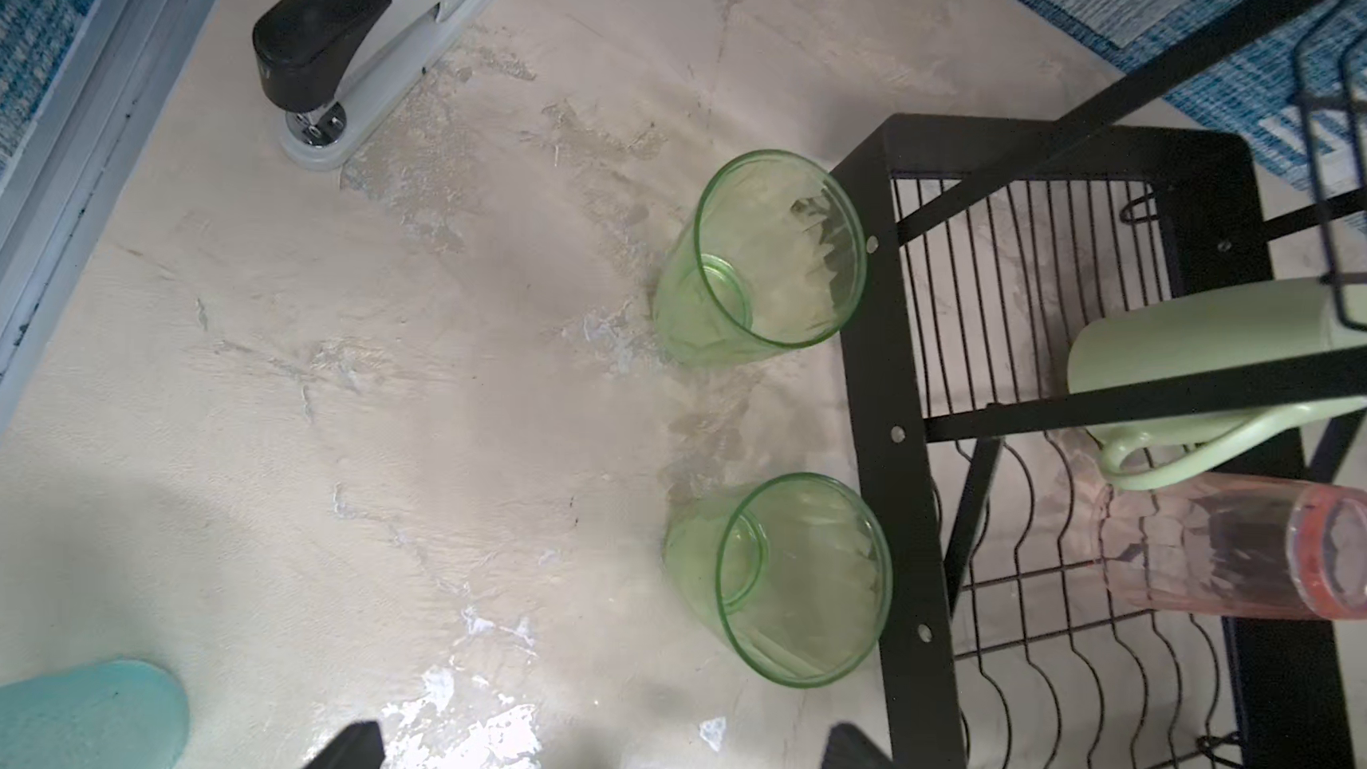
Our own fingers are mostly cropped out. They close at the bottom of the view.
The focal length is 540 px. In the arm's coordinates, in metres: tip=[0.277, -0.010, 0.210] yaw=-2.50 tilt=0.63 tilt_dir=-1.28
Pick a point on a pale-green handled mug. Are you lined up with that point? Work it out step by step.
Pale-green handled mug: at (1153, 350)
Spot straight below the gripper: (515, 601)
Offset right in the picture ≈ 0.358 m
Offset up in the picture ≈ 0.130 m
Picture right, in the arm's axes = (cos(yaw), sin(yaw)) = (cos(-2.50), sin(-2.50)) = (-0.801, -0.598)
Picture up, in the arm's axes = (-sin(yaw), cos(yaw)) = (0.598, -0.801)
Move = offset right × picture right + offset up × picture up = 0.358 × (-0.801, -0.598) + 0.130 × (0.598, -0.801) = (-0.209, -0.318) m
Target = tip + move = (0.277, -0.010) + (-0.209, -0.318) = (0.068, -0.328) m
Length of the move = √((-0.209)² + (-0.318)²) = 0.381 m
Lined up (within 0.02 m)? 0.381 ≥ 0.02, so no
